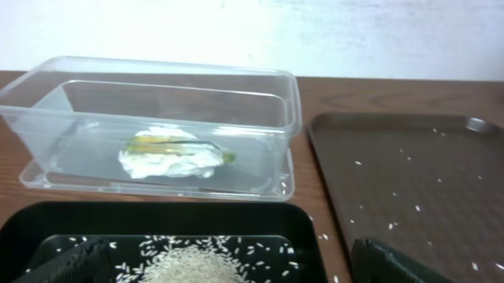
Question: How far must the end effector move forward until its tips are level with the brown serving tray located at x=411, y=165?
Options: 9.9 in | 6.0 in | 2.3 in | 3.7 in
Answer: 9.9 in

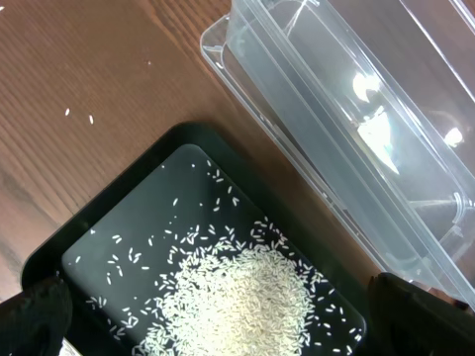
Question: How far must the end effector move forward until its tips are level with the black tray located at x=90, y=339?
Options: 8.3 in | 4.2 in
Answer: 4.2 in

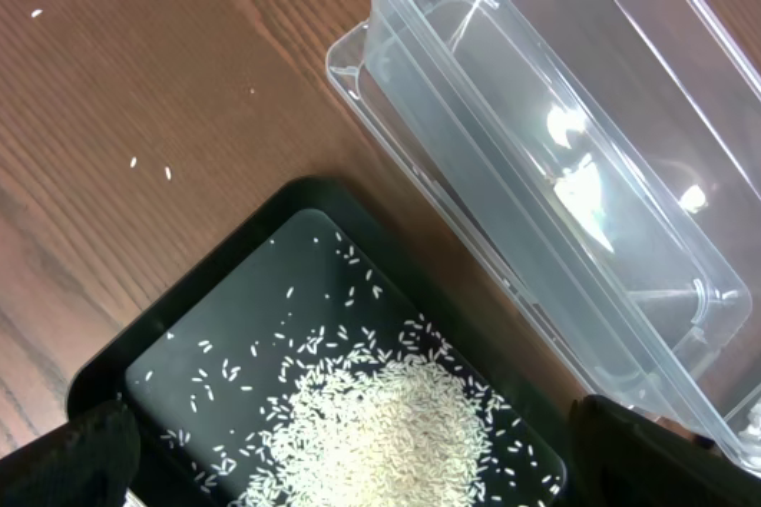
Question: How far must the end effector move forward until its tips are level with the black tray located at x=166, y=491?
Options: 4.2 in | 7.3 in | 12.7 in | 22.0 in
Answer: 4.2 in

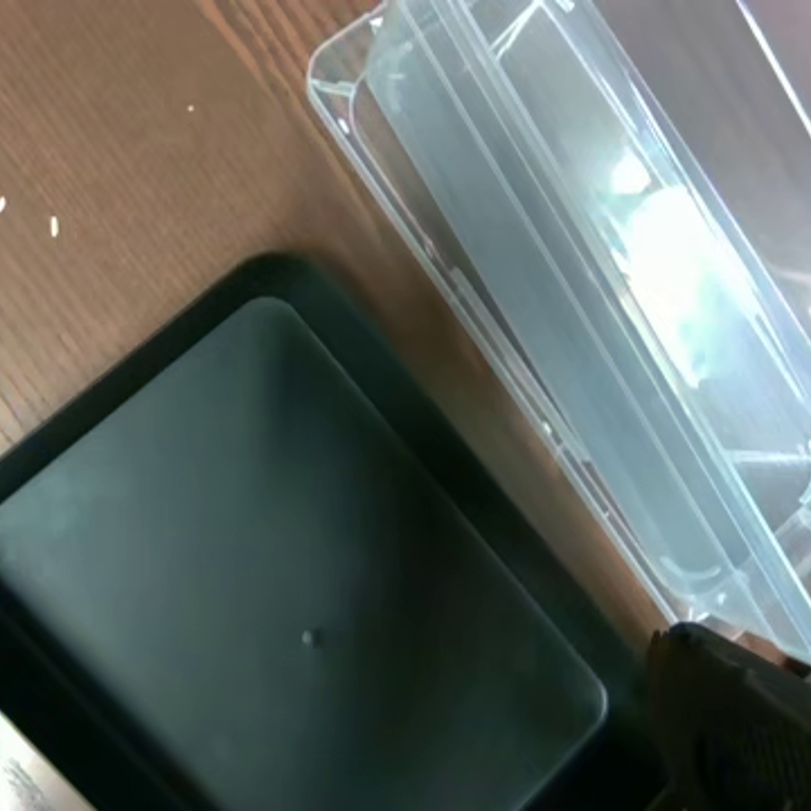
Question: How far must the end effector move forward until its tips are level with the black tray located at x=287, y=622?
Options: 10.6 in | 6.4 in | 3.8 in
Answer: 6.4 in

